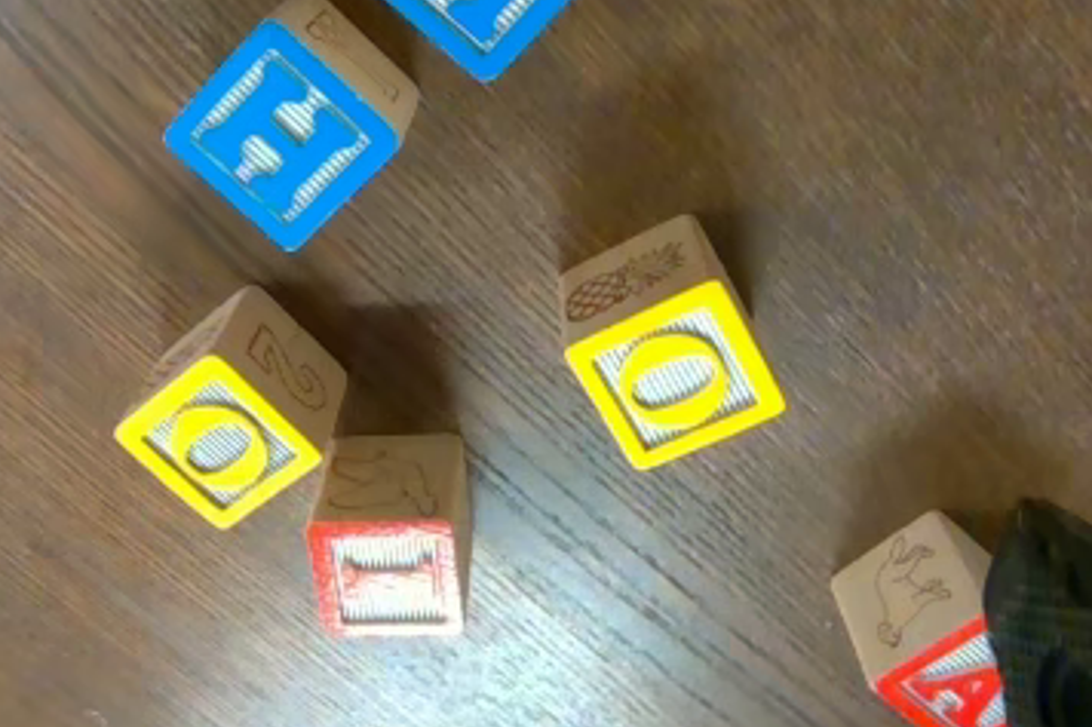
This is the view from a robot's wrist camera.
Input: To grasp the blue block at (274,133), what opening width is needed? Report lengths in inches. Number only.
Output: 1.2
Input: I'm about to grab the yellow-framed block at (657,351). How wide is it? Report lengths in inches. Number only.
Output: 1.2
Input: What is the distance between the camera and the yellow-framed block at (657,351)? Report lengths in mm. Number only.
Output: 175
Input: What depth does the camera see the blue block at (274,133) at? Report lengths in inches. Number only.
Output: 6.5
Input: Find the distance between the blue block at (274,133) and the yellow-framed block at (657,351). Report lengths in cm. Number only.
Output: 7.6
